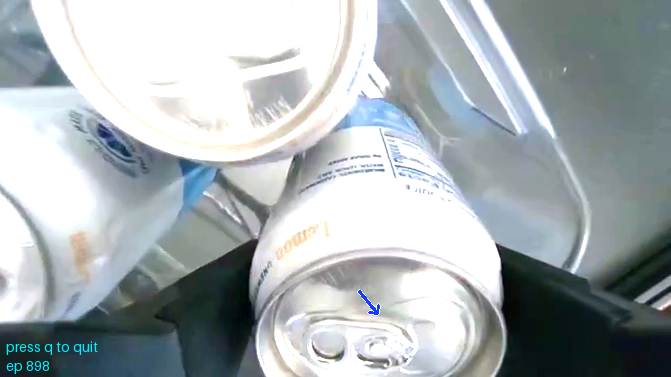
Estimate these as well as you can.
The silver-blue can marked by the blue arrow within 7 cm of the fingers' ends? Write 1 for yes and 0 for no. 1
